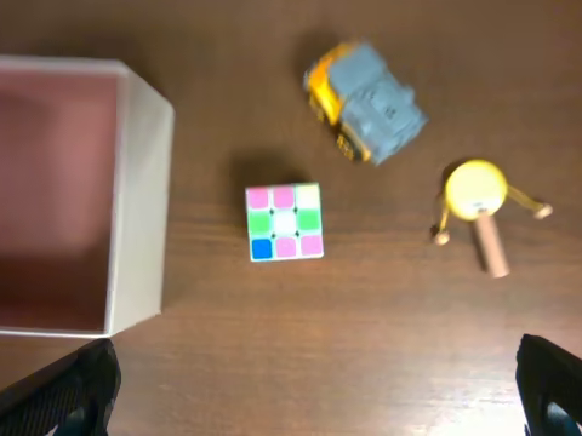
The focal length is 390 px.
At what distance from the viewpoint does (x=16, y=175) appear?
1.237ft

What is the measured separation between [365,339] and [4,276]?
338 mm

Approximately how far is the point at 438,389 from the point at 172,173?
30.9cm

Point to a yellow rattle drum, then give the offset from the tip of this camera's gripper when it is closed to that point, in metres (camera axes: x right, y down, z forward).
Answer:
[477, 200], offset (0.160, -0.050, 0.244)

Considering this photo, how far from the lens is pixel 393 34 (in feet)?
1.179

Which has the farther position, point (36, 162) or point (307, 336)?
point (36, 162)

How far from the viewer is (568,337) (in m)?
0.338

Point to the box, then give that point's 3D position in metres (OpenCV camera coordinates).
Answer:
(20, 200), at (-0.253, -0.017, 0.376)

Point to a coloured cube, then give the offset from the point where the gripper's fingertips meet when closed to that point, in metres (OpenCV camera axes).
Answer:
(284, 221), offset (-0.009, -0.032, 0.208)

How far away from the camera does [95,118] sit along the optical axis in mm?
374

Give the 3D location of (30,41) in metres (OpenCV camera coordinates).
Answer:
(-0.249, -0.169, 0.383)

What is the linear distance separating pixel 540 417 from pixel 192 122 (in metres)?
0.347

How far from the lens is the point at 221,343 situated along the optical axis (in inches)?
14.10

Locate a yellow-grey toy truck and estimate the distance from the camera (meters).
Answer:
[365,102], 0.292 meters

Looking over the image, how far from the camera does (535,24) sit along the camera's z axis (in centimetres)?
35.2

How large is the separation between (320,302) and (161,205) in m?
0.165

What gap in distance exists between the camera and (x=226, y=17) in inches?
14.60

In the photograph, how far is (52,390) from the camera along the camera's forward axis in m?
0.074

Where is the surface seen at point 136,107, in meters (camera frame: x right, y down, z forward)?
(-0.114, -0.082, 0.295)

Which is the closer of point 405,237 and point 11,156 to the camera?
point 405,237
